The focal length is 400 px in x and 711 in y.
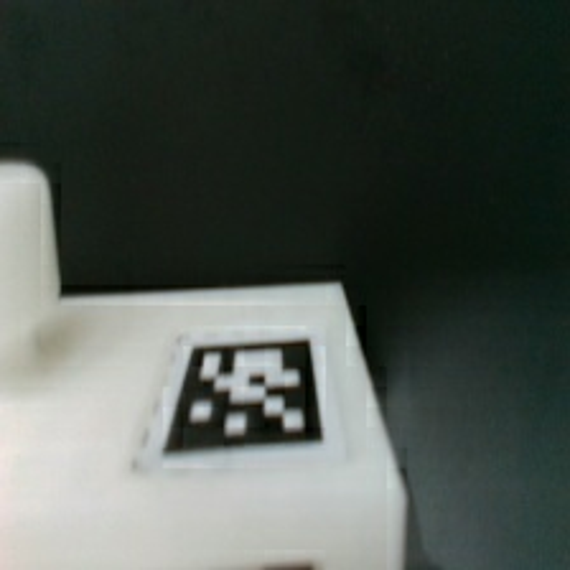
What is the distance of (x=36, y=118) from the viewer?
0.082m

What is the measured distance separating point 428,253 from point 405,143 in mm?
14

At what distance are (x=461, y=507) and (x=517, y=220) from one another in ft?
0.131

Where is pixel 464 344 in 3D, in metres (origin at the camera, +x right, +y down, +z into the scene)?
(0.039, 0.008, 0.090)

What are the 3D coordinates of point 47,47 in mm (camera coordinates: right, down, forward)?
(-48, -26, 80)

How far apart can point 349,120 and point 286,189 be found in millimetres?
15

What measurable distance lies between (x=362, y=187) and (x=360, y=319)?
0.016m

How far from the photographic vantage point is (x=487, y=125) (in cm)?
8.2

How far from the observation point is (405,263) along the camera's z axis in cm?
8.7

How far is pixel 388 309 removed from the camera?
8.8cm

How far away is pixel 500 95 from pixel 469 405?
39mm

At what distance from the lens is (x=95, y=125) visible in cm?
8.2

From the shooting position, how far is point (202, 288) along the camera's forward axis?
3.45 inches

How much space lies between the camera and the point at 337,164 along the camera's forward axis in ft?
0.273

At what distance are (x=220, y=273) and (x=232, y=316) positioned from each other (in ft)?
0.037

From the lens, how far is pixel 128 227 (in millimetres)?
85

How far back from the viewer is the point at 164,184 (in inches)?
3.30

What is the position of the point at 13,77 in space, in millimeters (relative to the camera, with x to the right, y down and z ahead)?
(-55, -23, 81)
